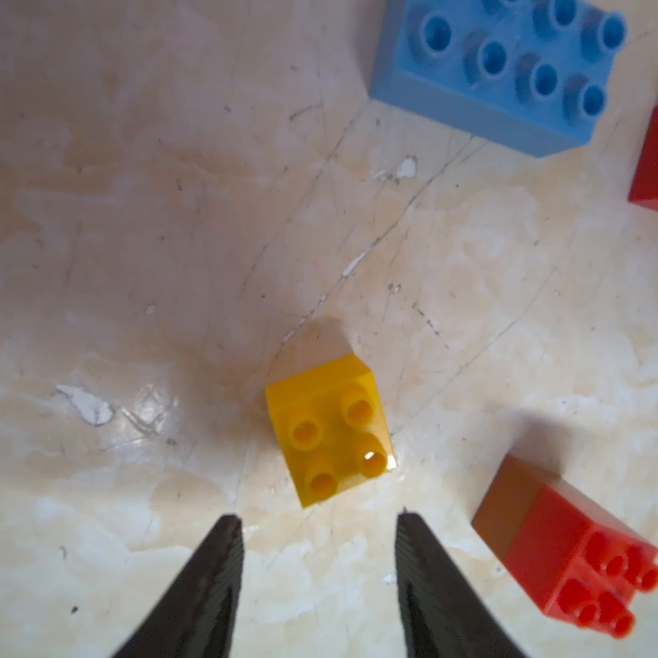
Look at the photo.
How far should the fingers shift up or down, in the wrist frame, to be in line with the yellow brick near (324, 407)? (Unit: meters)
up by 0.021 meters
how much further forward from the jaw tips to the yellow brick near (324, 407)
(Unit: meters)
about 0.022 meters
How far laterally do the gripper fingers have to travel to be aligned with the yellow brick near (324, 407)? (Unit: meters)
right by 0.002 meters
